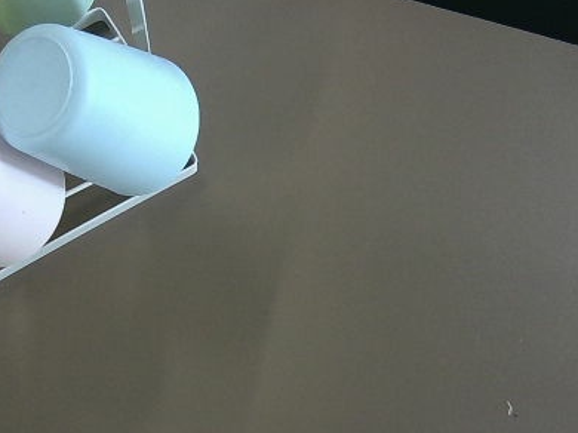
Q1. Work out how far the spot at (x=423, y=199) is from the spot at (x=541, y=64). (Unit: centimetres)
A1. 13.5 cm.

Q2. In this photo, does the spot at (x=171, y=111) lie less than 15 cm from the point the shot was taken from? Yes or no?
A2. No.

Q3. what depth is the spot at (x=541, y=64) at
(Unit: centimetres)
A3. 50.5 cm.

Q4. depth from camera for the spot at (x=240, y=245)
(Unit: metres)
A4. 0.442 m.

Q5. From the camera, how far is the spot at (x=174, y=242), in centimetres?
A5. 43.7 cm.

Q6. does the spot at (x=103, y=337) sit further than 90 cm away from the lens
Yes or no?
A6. No.

